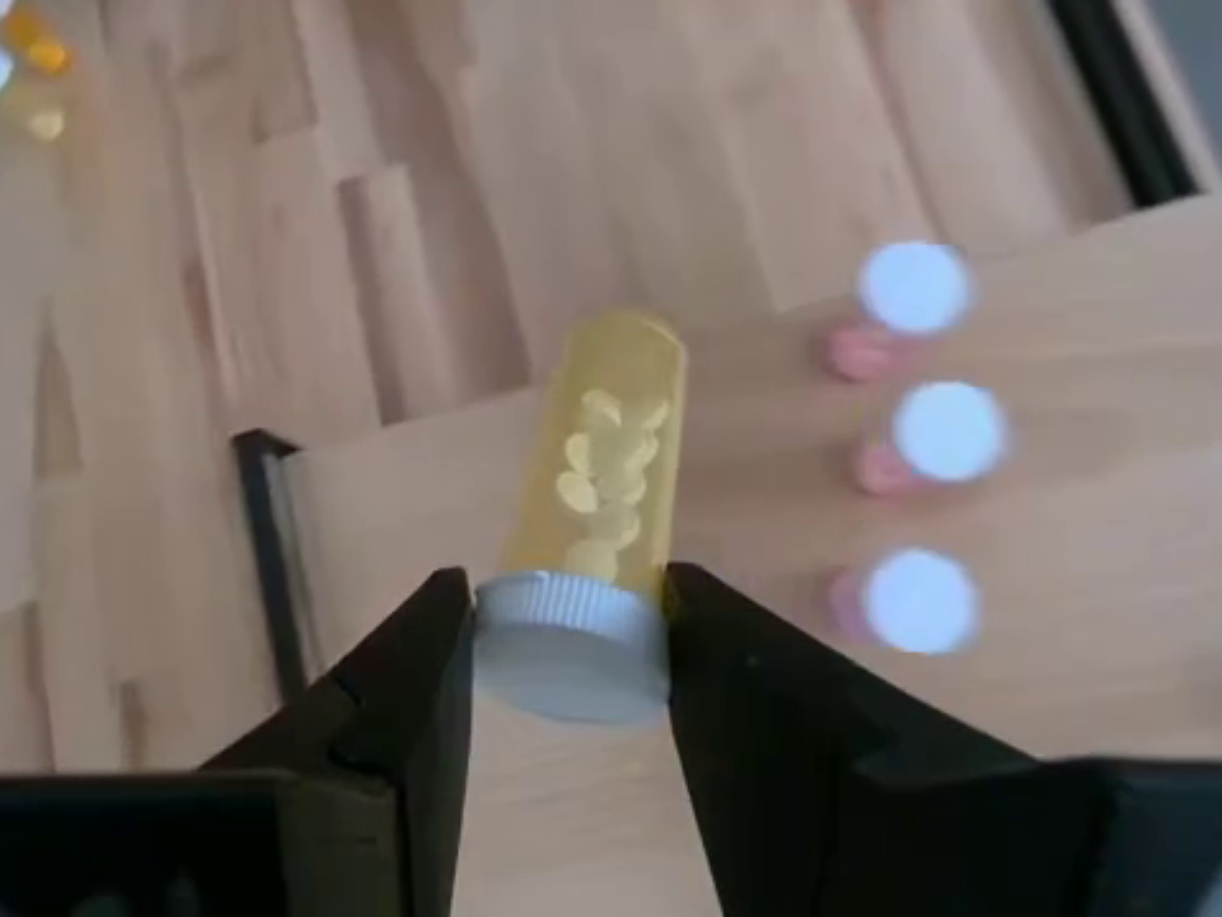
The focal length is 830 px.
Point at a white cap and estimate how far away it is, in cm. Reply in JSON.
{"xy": [571, 661], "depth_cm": 9.7}
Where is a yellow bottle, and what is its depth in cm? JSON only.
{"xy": [47, 113], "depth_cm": 53.0}
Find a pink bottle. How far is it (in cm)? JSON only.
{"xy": [912, 278], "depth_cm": 22.3}
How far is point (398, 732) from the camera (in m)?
0.06
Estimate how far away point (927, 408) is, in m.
0.22
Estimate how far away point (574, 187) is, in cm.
46.6
